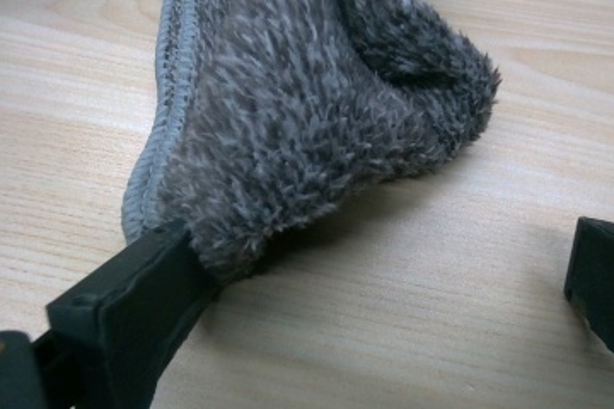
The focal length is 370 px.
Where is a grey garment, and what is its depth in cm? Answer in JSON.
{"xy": [328, 94], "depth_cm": 6.8}
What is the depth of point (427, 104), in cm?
8.7
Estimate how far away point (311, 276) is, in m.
0.102
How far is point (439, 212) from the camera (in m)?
0.111
